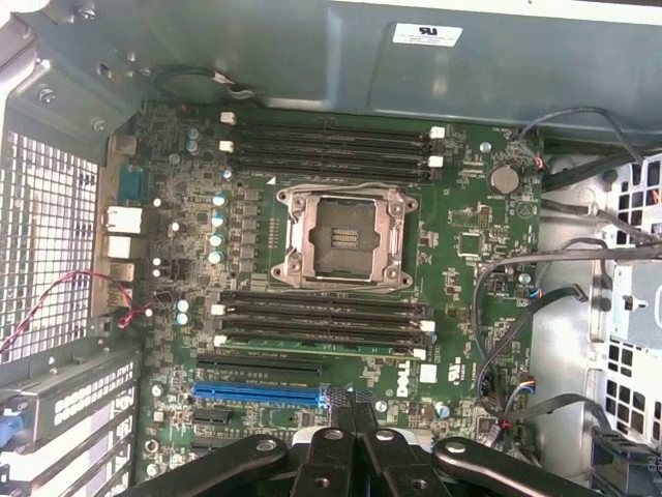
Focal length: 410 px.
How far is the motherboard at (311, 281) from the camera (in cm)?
30.2
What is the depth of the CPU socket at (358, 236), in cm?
29.9
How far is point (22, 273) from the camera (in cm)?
20.4
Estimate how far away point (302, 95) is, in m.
0.288
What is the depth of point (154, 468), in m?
0.302
